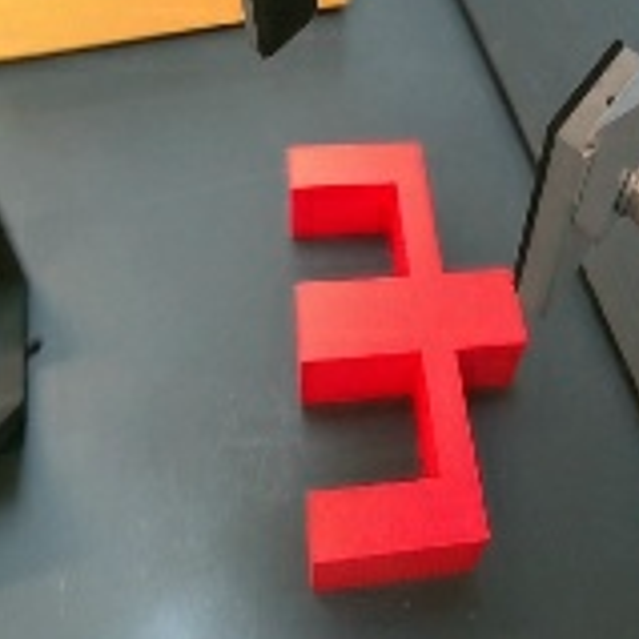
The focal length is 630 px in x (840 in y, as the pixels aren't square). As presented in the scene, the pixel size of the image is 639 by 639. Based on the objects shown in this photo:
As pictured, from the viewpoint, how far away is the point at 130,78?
0.375 m

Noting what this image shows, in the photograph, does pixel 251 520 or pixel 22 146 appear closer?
pixel 251 520

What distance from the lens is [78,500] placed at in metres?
0.270

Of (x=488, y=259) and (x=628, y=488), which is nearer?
(x=628, y=488)

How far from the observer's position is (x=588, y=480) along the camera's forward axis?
27.6 cm

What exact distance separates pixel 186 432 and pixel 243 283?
0.064 m

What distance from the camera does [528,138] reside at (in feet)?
1.148

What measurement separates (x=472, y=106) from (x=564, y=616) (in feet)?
0.733

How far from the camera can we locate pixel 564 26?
1.121 feet

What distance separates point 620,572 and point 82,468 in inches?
9.05

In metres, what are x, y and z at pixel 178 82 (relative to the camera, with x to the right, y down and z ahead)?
(-0.083, -0.107, 0.375)

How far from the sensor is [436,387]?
261 mm

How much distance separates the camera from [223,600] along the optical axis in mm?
255

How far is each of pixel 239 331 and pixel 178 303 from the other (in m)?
0.032

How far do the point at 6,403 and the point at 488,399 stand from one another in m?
0.214

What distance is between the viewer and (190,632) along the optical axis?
250 mm

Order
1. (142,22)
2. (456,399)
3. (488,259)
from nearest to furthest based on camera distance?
(456,399) < (488,259) < (142,22)

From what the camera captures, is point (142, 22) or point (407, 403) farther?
point (142, 22)

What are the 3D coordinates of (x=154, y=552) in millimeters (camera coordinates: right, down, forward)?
(-66, 70, 262)

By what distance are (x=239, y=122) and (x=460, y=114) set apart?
13.2cm

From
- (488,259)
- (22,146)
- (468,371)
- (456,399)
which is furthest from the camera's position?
(22,146)

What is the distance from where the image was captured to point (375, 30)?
0.401m

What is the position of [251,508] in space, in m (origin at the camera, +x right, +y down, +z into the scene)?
(-0.028, 0.059, 0.270)
